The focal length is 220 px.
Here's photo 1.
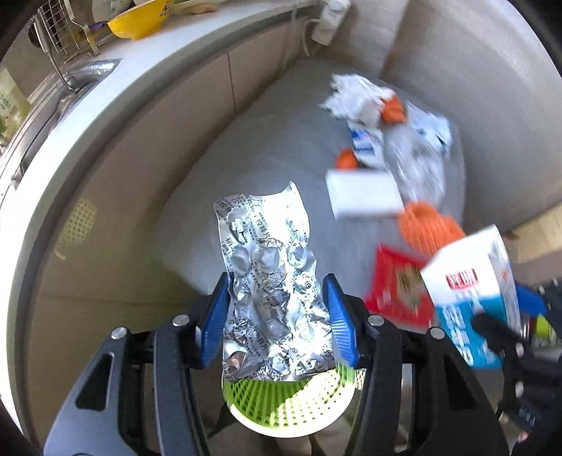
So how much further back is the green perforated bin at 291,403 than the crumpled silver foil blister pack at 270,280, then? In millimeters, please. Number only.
328

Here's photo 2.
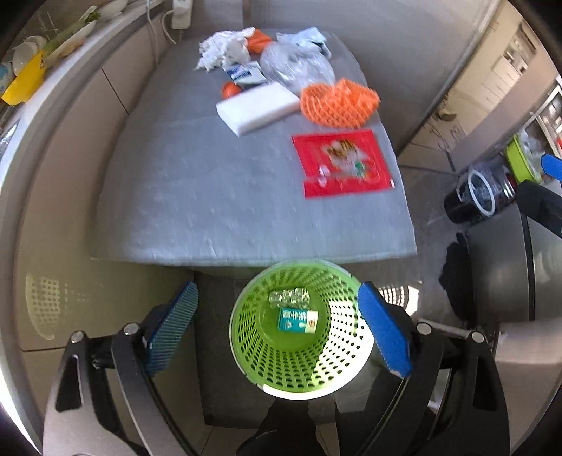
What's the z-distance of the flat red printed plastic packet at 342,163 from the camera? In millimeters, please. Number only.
239

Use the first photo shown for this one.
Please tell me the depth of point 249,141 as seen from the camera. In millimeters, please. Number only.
315

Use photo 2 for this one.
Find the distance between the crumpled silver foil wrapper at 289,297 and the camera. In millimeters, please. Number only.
595

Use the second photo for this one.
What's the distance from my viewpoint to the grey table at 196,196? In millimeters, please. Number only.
234

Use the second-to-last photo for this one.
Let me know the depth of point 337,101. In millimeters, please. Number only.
300

